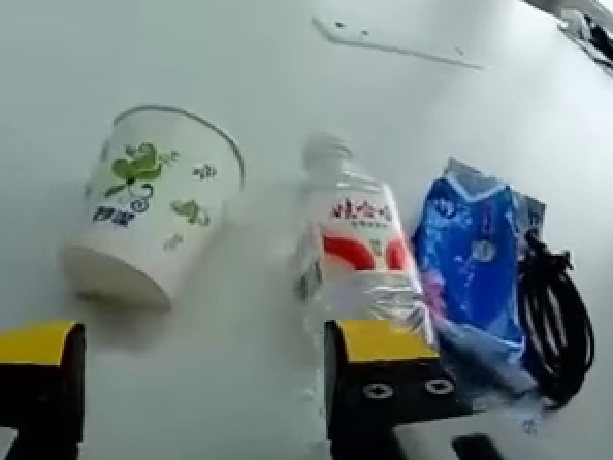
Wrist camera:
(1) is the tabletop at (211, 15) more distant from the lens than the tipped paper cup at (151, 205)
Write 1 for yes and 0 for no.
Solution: 1
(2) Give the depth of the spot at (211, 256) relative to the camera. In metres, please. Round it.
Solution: 0.23
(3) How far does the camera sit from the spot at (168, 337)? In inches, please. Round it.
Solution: 8
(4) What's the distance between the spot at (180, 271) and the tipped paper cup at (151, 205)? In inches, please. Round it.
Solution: 1
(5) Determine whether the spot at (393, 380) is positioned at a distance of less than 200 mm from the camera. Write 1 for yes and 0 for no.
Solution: 1
